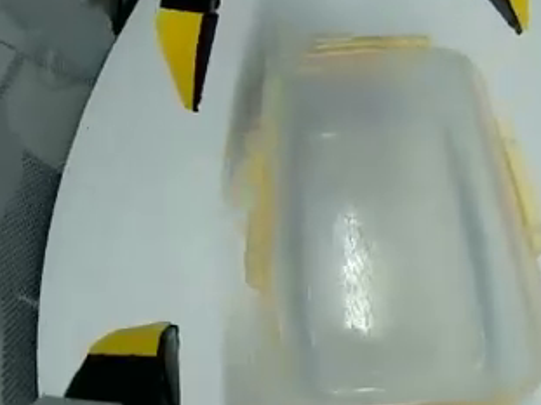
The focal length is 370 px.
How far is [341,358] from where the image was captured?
18.4 cm

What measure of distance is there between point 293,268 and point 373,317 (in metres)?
0.053

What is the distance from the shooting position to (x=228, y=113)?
264mm

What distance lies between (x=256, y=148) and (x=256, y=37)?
0.114 m

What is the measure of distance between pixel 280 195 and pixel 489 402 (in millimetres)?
174

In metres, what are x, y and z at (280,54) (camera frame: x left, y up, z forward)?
(-0.004, 0.117, 0.278)

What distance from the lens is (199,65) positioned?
0.152m

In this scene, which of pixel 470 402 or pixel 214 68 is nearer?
pixel 470 402

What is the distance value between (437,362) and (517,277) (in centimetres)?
6.9

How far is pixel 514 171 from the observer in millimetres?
199

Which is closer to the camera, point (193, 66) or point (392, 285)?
point (193, 66)

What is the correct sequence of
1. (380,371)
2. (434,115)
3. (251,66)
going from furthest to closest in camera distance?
(251,66), (434,115), (380,371)

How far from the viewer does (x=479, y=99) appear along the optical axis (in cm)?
22.5

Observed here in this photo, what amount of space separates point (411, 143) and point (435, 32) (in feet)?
0.389

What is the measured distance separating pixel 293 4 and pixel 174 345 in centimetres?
30.1

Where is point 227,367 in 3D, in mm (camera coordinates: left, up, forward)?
(30, -94, 196)

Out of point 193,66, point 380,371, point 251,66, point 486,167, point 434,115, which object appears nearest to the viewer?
point 193,66

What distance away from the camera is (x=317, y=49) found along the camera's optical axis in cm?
27.3

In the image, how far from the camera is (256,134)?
25.1 centimetres

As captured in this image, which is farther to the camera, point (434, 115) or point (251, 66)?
point (251, 66)

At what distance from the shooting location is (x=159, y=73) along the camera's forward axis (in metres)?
0.300

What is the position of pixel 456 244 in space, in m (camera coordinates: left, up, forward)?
(-0.106, -0.027, 0.192)

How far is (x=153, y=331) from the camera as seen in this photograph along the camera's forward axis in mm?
109
